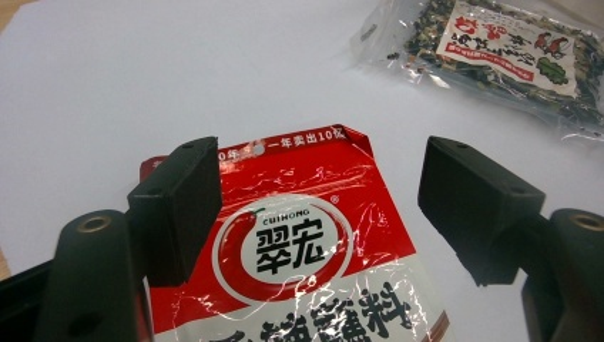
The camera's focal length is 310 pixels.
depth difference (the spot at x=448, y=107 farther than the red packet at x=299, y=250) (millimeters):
75
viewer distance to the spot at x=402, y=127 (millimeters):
248
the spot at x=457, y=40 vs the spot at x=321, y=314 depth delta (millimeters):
120
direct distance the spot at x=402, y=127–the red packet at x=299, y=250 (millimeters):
131
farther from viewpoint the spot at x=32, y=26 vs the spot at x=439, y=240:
spot at x=32, y=26
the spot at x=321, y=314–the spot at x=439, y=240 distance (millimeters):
92
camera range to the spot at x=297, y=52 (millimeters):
286
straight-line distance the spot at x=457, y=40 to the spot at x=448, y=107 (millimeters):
76
